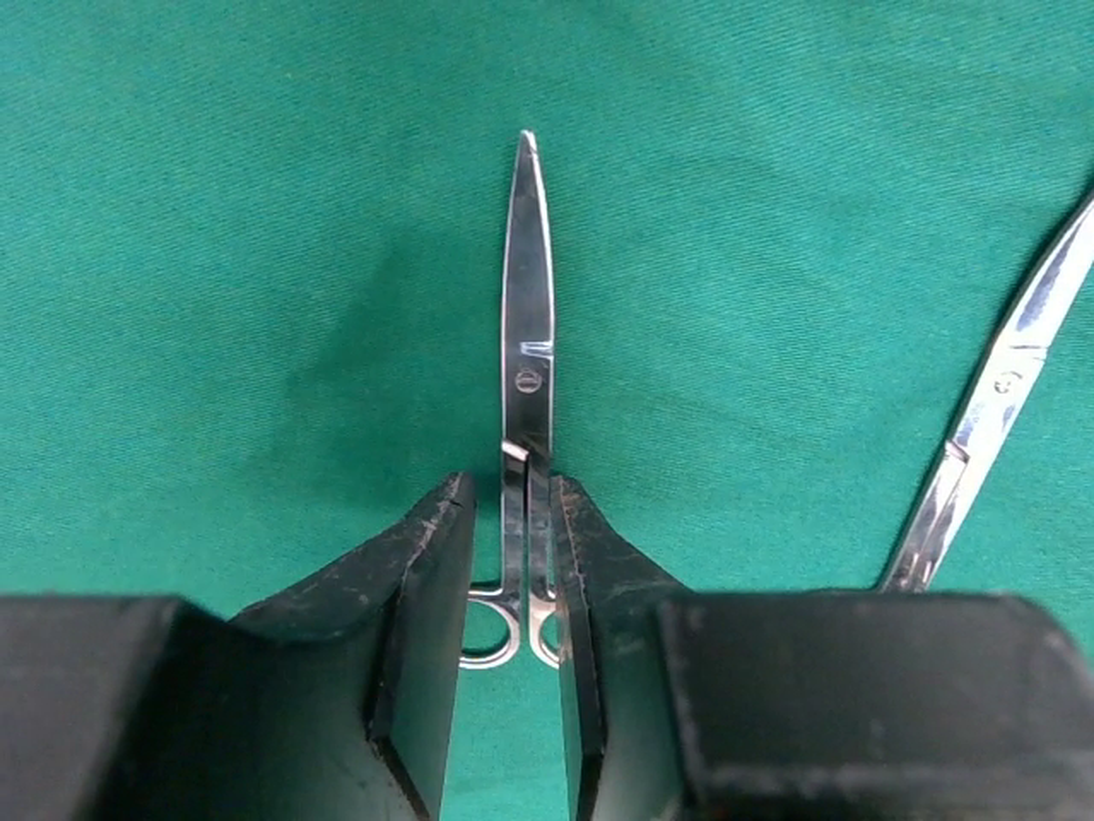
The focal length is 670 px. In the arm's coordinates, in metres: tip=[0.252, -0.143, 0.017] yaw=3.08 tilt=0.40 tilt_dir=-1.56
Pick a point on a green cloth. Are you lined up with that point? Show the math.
Green cloth: pixel (807, 197)
Spot straight below the gripper: (510, 488)
Offset right in the image ≈ 0.053 m
Offset up in the image ≈ 0.063 m
Image right, in the arm's axes = (cos(yaw), sin(yaw)) = (cos(3.08), sin(3.08)) = (-0.998, 0.062)
Image up, in the arm's axes = (-sin(yaw), cos(yaw)) = (-0.062, -0.998)
Move = offset right * image right + offset up * image up = 0.053 * (-0.998, 0.062) + 0.063 * (-0.062, -0.998) = (-0.057, -0.060) m
Target = tip + move = (0.252, -0.143) + (-0.057, -0.060) = (0.195, -0.203) m
Distance to move = sqrt((-0.057)^2 + (-0.060)^2) = 0.083 m
Lined up (within 0.02 m)? 0.083 >= 0.02, so no
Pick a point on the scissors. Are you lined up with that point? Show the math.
Scissors: pixel (1012, 363)
Spot straight below the gripper: (510, 488)
Offset right in the image ≈ 0.098 m
Offset up in the image ≈ 0.033 m
Image right, in the arm's axes = (cos(yaw), sin(yaw)) = (cos(3.08), sin(3.08)) = (-0.998, 0.062)
Image up, in the arm's axes = (-sin(yaw), cos(yaw)) = (-0.062, -0.998)
Move = offset right * image right + offset up * image up = 0.098 * (-0.998, 0.062) + 0.033 * (-0.062, -0.998) = (-0.100, -0.027) m
Target = tip + move = (0.252, -0.143) + (-0.100, -0.027) = (0.152, -0.170) m
Distance to move = sqrt((-0.100)^2 + (-0.027)^2) = 0.104 m
Lined up (within 0.02 m)? 0.104 >= 0.02, so no
